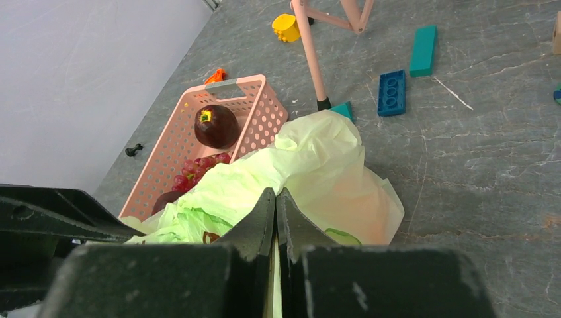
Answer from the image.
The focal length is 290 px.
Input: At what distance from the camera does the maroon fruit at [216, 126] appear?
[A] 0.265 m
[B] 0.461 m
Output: [B] 0.461 m
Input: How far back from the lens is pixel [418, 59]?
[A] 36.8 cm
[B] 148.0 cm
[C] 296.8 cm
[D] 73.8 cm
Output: [A] 36.8 cm
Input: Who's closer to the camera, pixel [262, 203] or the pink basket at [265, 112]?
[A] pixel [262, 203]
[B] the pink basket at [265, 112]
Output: [A] pixel [262, 203]
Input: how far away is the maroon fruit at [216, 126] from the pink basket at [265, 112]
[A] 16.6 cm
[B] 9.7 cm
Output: [B] 9.7 cm
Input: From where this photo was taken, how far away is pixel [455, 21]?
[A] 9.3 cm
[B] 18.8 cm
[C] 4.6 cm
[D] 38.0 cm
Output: [D] 38.0 cm
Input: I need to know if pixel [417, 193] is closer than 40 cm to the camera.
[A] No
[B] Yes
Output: [B] Yes
